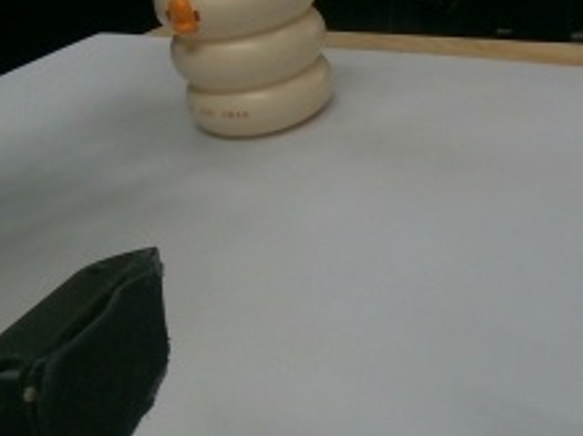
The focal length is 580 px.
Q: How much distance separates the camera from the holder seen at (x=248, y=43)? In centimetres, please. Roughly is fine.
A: Roughly 35 cm
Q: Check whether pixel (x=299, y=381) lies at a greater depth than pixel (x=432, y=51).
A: No
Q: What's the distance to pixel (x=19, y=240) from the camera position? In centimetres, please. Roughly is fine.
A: Roughly 34 cm
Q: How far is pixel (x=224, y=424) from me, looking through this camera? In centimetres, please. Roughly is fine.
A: Roughly 20 cm
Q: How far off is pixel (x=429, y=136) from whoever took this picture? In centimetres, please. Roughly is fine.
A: Roughly 34 cm
